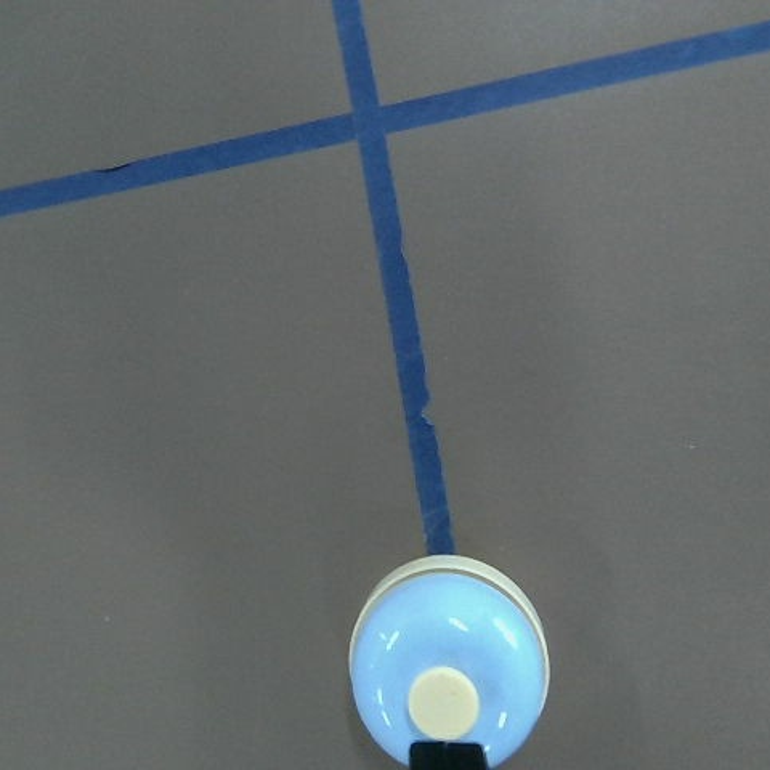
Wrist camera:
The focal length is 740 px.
1. Could a parallel gripper set to 0.039 metres close around the button seen at column 441, row 700?
yes
